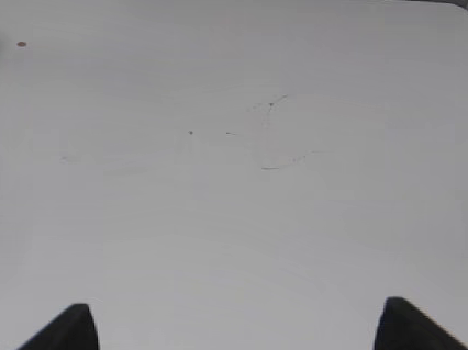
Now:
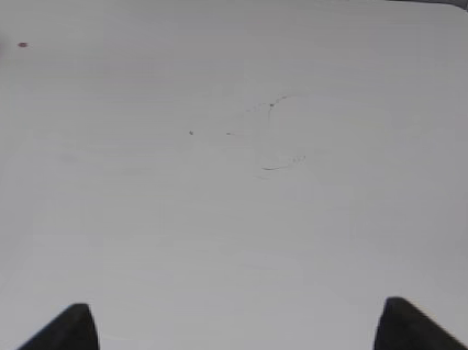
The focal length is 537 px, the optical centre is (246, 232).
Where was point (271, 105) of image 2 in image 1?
[271, 105]
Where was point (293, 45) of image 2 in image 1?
[293, 44]
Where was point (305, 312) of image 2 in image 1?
[305, 312]
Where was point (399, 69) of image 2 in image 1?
[399, 69]
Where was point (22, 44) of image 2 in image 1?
[21, 43]
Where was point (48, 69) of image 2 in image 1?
[48, 68]
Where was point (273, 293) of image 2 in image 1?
[272, 293]
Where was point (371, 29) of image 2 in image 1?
[371, 28]
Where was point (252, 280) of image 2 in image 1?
[251, 280]
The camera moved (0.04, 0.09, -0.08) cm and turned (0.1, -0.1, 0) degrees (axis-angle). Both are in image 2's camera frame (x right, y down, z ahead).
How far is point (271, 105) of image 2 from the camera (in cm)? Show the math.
In image 1: (271, 105)
Lens distortion: small
Without the rotation = (271, 105) rotated by (-0.1, 0.1, 0) degrees = (272, 106)
Shift in x = 272 - 271 = 1 px, too small to triangulate
Depth ≈ 50.5 cm
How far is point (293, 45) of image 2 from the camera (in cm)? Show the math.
In image 1: (293, 44)
Lens distortion: small
Without the rotation = (293, 44) rotated by (-0.1, 0.1, 0) degrees = (294, 45)
Shift in x = 294 - 293 = 1 px, too small to triangulate
Depth ≈ 56.9 cm
